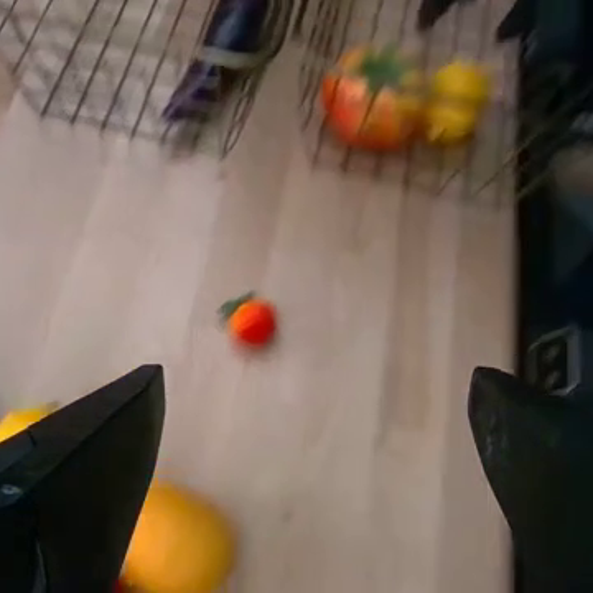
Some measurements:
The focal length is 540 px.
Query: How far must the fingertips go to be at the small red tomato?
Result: Approximately 237 millimetres.
